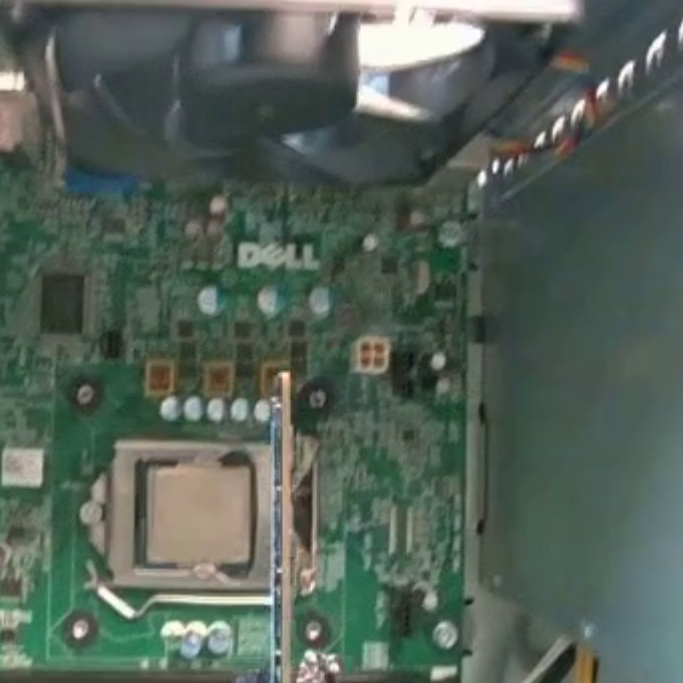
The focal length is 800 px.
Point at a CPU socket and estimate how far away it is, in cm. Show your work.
Position in the image: (185, 525)
Edges: (181, 443), (181, 589)
Size in the image = 589 − 443 = 146 px
Physical size ≈ 4.6 cm
Distance = focal length × physical size / size in the image = 800 × 4.6 / 146 = 25.2 cm
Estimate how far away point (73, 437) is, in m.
0.256
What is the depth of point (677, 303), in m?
0.161
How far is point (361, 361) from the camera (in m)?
0.258
